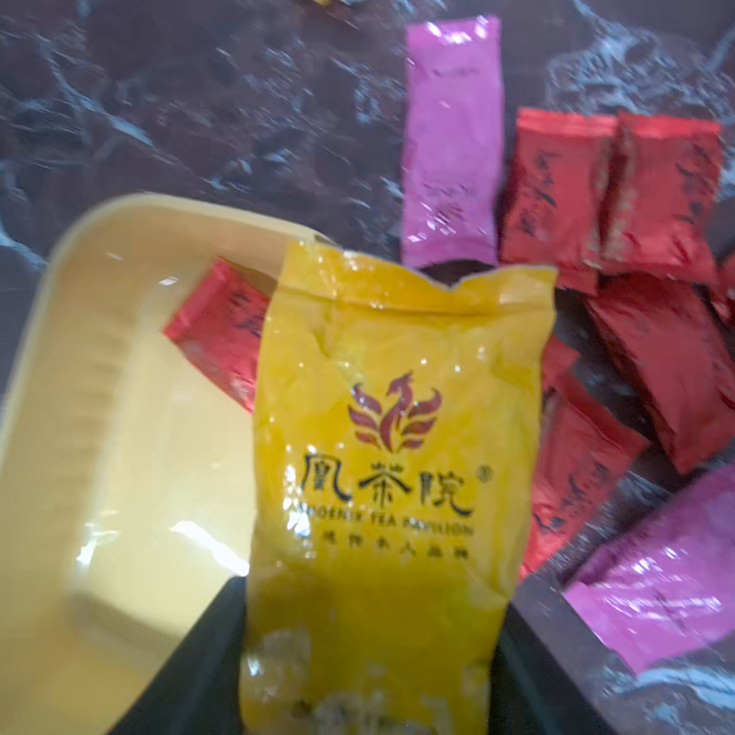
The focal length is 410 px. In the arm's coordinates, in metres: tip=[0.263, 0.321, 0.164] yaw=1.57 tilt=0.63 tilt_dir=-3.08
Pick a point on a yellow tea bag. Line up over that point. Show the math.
Yellow tea bag: at (389, 407)
Where the gripper would land: (359, 597)
Gap right in the picture ≈ 0.006 m
Gap up in the picture ≈ 0.039 m
Picture right, in the arm's axes = (cos(yaw), sin(yaw)) = (cos(1.57), sin(1.57)) = (0.001, 1.000)
Picture up, in the arm's axes = (-sin(yaw), cos(yaw)) = (-1.000, 0.001)
Move = gap right × picture right + gap up × picture up = 0.006 × (0.001, 1.000) + 0.039 × (-1.000, 0.001) = (-0.039, 0.006) m
Goal = tip + move = (0.263, 0.321) + (-0.039, 0.006) = (0.224, 0.327) m
Distance to move = √((-0.039)² + 0.006²) = 0.039 m
Already lined up (within 0.02 m)? 0.039 ≥ 0.02, so no
